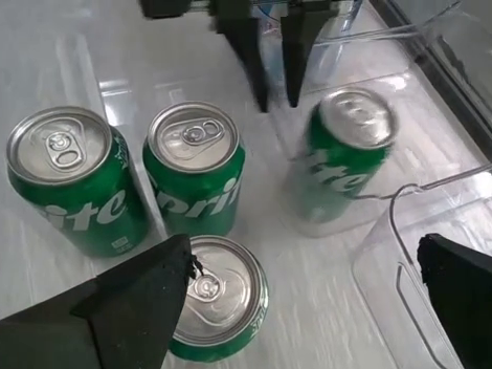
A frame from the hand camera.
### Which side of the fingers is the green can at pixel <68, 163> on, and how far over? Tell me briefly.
127 mm left, approximately.

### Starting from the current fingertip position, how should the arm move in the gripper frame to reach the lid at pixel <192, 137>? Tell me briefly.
That's 63 mm left, 10 mm up and 118 mm forward.

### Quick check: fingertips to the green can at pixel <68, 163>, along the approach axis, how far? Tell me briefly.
88 mm along the approach axis.

